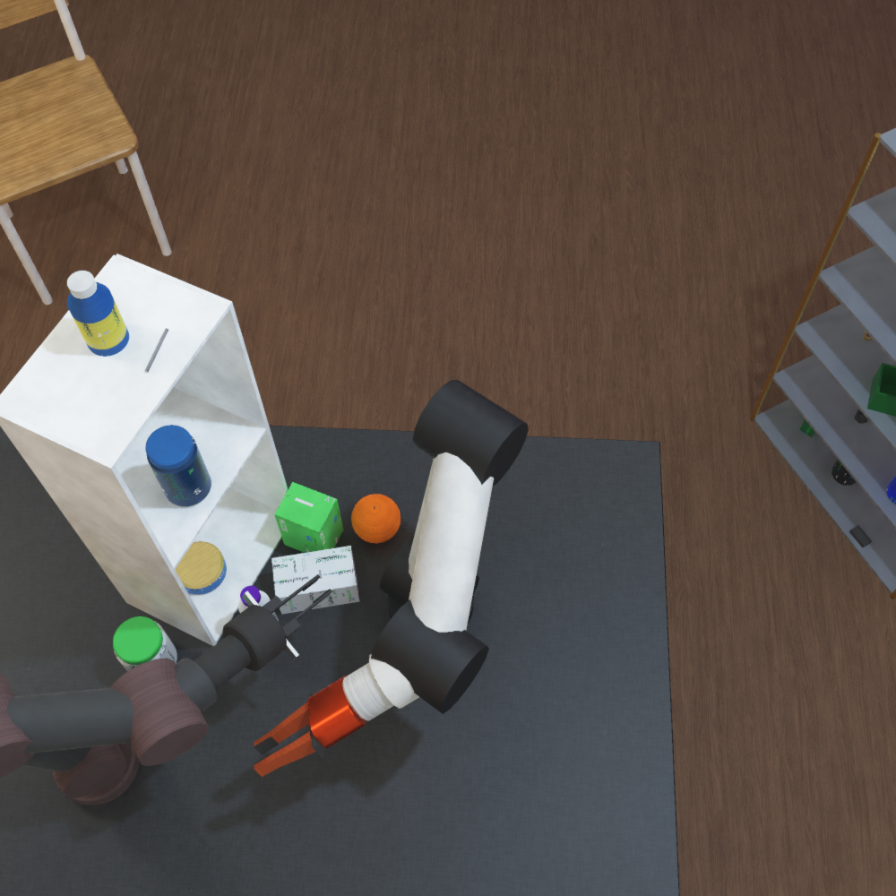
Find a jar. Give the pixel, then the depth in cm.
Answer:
(178,465), 149.4 cm

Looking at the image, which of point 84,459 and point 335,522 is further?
point 335,522

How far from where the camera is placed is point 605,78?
3.767 m

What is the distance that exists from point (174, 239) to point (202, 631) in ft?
6.490

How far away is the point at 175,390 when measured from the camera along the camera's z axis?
1691 millimetres

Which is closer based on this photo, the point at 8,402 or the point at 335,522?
the point at 8,402

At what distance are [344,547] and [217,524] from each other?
0.247 metres

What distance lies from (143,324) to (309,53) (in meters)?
2.742

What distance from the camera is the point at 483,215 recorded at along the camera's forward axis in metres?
3.481

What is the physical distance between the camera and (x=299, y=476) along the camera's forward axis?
6.459ft

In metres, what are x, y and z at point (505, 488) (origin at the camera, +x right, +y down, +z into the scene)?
(0.101, 0.071, 1.953)

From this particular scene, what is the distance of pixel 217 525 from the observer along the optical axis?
6.288 ft

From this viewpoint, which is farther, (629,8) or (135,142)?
(629,8)

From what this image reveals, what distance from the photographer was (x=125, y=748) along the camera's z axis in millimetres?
1704

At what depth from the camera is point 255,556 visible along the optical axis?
1.887 m

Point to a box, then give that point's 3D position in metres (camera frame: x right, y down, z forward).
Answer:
[311,564], at (-0.221, 0.189, 1.808)

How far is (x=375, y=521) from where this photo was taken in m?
1.845

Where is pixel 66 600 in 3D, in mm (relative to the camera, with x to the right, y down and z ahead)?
(-634, 254, 1859)

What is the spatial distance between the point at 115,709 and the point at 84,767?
8.15 inches
